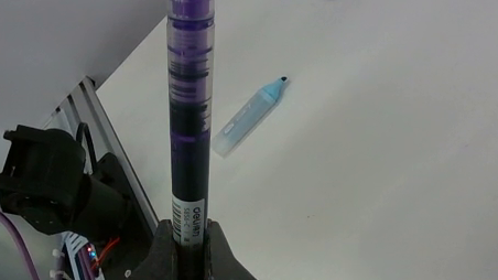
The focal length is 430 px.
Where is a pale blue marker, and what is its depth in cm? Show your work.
Pixel: (269, 95)
Edge pixels: (216, 152), (286, 77)
Size in pixels = √((286 − 216)² + (152 − 77)²) = 103 px
Actual size ≈ 10.4 cm
Distance = focal length × actual size ÷ size in pixels = 430 × 10.4 ÷ 103 = 43.4 cm
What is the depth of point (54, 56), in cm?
67.8
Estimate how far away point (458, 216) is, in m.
0.289
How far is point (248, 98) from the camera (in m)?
0.462
